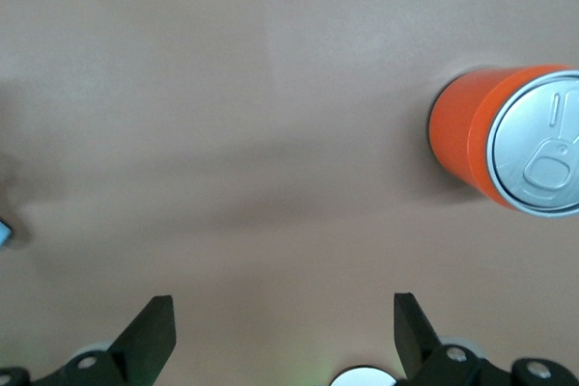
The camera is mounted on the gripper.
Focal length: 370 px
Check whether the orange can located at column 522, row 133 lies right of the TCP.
yes

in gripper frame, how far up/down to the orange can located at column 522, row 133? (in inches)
2.5 up

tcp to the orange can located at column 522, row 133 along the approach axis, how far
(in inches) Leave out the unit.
10.1

